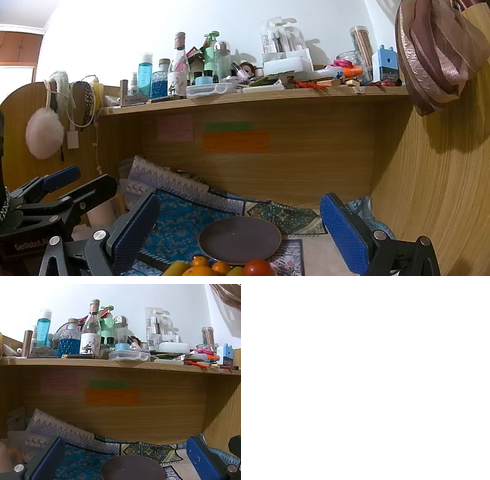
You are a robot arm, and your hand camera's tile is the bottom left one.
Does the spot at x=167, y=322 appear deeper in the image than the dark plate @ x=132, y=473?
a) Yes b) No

a)

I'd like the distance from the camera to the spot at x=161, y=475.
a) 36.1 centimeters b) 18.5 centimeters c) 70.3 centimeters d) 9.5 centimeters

a)

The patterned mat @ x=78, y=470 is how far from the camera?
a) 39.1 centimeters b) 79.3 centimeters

a)

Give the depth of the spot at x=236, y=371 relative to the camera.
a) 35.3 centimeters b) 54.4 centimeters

a)

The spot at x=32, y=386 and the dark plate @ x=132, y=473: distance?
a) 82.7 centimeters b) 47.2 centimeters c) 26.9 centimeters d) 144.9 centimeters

b)

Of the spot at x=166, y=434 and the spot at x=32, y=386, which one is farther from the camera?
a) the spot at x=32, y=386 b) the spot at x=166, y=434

b)

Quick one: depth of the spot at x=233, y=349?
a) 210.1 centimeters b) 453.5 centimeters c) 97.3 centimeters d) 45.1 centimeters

d)

